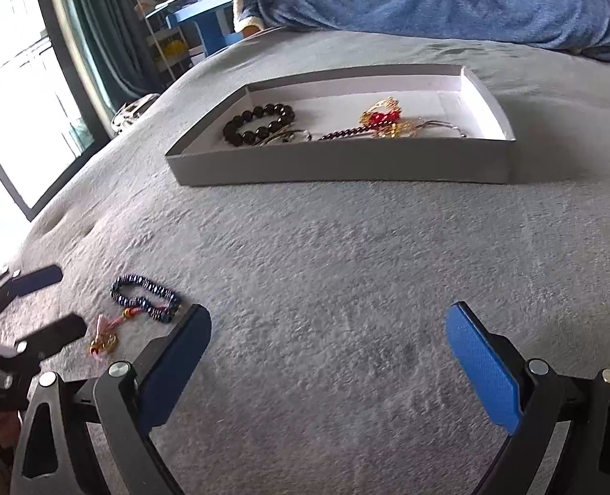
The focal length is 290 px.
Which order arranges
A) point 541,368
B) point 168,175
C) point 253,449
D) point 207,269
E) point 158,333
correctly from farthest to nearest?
point 168,175
point 207,269
point 158,333
point 253,449
point 541,368

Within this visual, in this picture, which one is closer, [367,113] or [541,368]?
[541,368]

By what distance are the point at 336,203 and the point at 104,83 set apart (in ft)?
6.664

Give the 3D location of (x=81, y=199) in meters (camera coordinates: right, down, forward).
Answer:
(-0.324, -0.061, 0.328)

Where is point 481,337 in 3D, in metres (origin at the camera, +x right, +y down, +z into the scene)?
(0.056, 0.030, 0.080)

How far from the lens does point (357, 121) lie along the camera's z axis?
27.8cm

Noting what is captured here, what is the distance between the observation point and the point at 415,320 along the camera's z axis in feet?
0.442

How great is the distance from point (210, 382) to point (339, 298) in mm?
83

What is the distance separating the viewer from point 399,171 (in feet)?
0.639

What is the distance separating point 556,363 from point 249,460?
149 mm

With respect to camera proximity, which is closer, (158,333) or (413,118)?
(158,333)

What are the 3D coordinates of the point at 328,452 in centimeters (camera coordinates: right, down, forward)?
(0.8, 8.7, 10.2)

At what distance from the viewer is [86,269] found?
227mm

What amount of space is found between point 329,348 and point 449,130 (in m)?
0.218

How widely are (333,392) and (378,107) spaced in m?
0.281

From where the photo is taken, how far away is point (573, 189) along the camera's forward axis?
153 mm

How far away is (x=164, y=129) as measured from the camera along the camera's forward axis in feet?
1.345

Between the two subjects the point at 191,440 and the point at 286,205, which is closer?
the point at 191,440

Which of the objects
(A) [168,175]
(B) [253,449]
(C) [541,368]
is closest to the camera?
(C) [541,368]

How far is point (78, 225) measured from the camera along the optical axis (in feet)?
0.953

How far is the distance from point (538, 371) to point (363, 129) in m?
0.244

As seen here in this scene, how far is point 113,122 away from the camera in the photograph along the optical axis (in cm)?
142.4

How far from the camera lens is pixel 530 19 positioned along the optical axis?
427 mm
